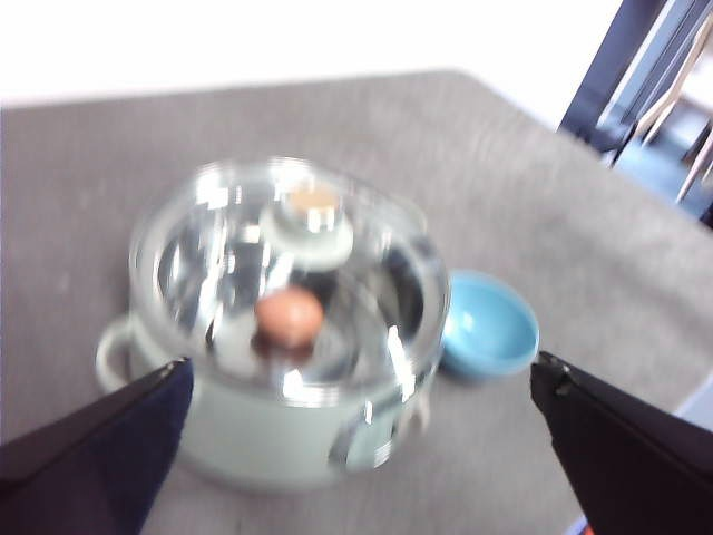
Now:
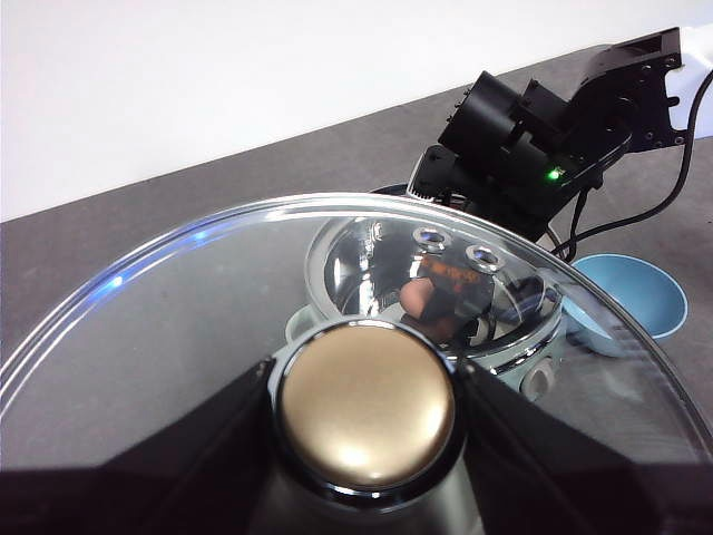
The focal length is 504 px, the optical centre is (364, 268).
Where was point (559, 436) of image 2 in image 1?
on the gripper
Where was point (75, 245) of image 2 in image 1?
out of view
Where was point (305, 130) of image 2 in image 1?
[135, 91]
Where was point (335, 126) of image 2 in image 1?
[174, 93]
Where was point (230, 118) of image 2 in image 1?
[32, 54]
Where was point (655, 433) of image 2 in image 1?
out of view
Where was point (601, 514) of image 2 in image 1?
on the gripper
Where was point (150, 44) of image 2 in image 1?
out of view
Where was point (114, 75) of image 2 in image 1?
out of view
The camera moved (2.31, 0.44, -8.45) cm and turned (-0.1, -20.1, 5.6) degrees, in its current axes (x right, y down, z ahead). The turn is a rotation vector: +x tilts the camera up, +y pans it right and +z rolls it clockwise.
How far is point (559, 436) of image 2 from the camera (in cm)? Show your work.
Same point in image 1: it moves with the camera, so can't triangulate
Depth by eye ≈ 8.8 cm
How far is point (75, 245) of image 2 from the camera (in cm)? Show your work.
Same point in image 1: out of view, so can't triangulate
Depth by eye ≈ 73.5 cm
